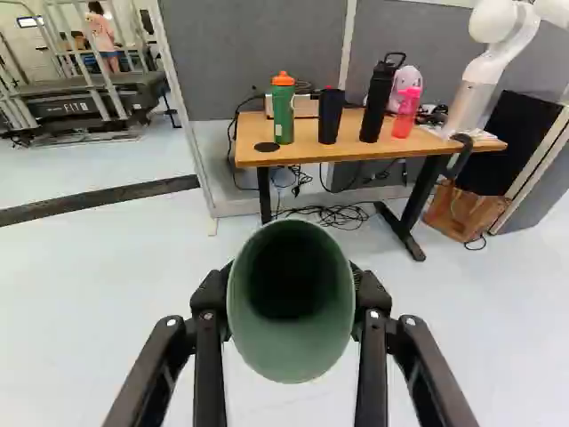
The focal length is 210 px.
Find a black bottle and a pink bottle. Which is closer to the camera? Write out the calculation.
Black bottle: at (384, 71), depth ≈ 66.1 cm
Pink bottle: at (404, 124), depth ≈ 82.5 cm
Depths: 66.1 < 82.5
Closer: black bottle
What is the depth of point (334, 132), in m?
0.774
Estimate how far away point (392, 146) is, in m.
0.794
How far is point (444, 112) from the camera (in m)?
0.994
